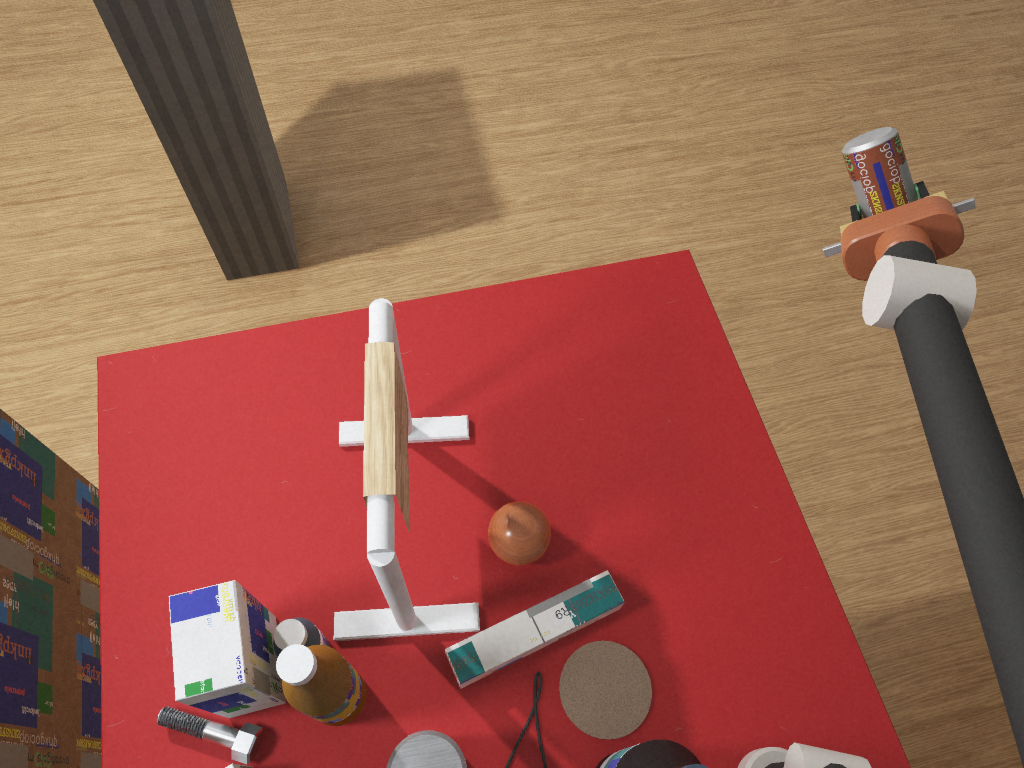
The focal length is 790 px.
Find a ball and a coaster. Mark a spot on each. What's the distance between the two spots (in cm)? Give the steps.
Ball: at (519, 533), depth: about 86.9 cm
Coaster: at (605, 690), depth: about 86.0 cm
Gap in the image plane: about 19.2 cm
Depth gap = 86.9 - 86.0 = 0.9 cm
Straight-line distance = sqrt(gap in the image plane^2 + depth gap^2) = sqrt(19.2^2 + 0.9^2) = 19.2 cm
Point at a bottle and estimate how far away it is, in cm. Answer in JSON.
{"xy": [321, 683], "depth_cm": 69.0}
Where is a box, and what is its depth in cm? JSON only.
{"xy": [224, 651], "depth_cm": 70.6}
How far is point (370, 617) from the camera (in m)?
0.878
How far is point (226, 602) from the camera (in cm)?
72.6
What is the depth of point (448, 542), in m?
0.933
